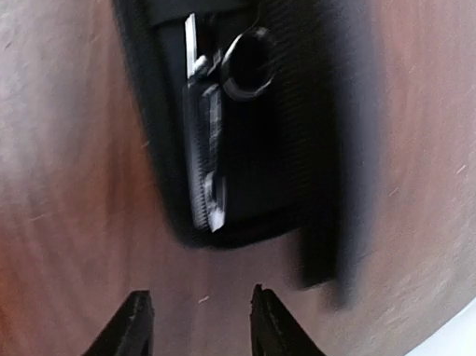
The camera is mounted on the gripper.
To get my fingers lined up with the black case near column 267, row 129, which way and how far do I move sideways, in cm? Reply in plain English.
Answer:
I'd say 2.9 centimetres right.
Quick check: fingertips to the black case near column 267, row 129, along the approach axis, how far, in cm? Reply in plain English.
Answer:
6.6 centimetres ahead.
To aim at the black case near column 267, row 129, must I shift up or down in what my camera sees? Reply in plain English.
Answer:
It's up.
